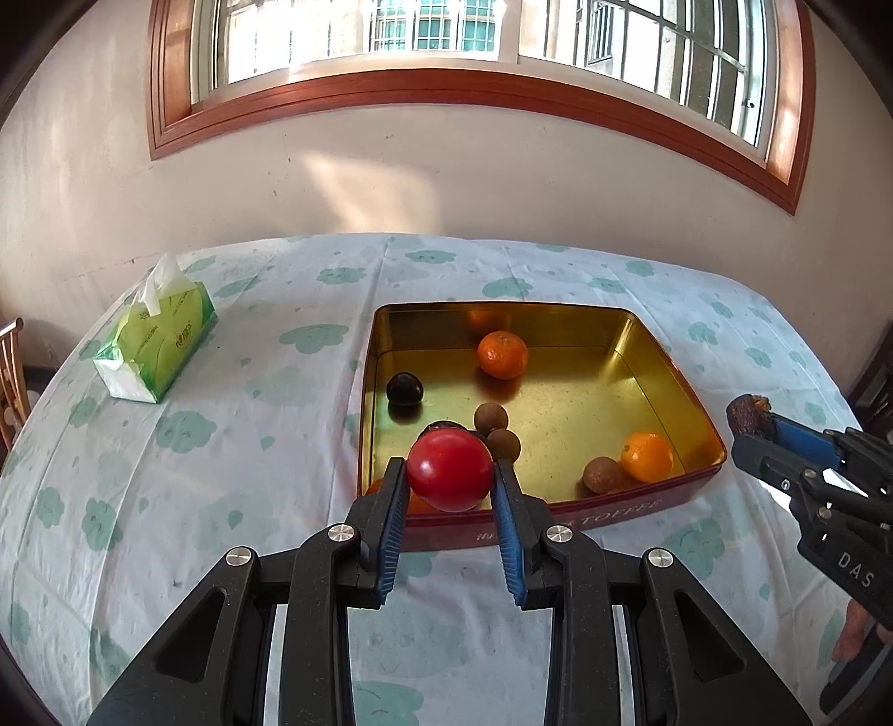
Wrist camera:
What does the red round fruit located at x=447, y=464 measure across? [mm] roughly 28mm
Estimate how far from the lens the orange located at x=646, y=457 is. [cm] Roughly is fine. roughly 20cm
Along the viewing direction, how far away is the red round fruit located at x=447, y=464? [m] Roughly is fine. roughly 0.10m
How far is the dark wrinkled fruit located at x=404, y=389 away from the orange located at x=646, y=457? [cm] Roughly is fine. roughly 18cm
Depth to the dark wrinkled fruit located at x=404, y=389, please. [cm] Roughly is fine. roughly 24cm
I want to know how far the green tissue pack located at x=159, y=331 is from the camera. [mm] roughly 238mm
